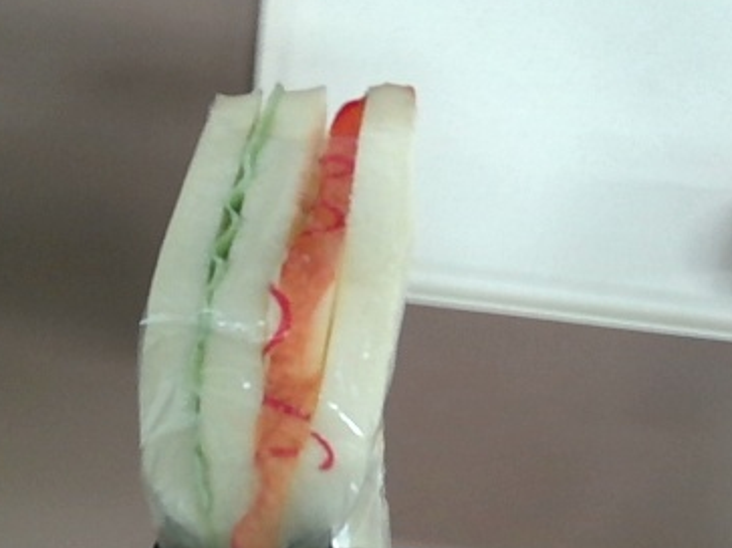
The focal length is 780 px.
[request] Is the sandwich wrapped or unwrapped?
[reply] Wrapped in clear plastic
[request] Find the depth of the sandwich seen at (281,353). Reply in plain English.
[reply] Roughly 0.134 m.
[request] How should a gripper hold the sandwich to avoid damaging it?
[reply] Gently, without squeezing hard
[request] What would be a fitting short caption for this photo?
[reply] Plastic-wrapped sandwich held near a white surface
